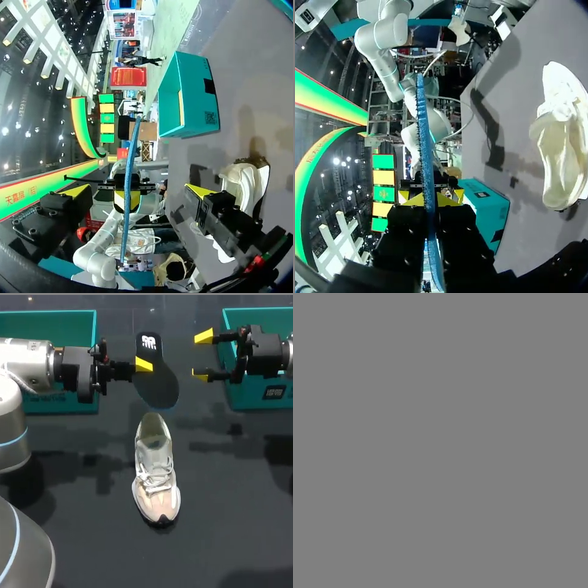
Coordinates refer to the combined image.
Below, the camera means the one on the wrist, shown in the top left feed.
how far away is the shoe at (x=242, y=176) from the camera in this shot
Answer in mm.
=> 190
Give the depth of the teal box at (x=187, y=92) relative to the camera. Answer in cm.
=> 37.2
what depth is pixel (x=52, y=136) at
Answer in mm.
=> 5525
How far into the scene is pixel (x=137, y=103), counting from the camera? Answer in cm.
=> 726.4
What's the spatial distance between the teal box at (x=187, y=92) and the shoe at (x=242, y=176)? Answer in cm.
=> 29.7
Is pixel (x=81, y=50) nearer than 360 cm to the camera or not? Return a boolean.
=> false
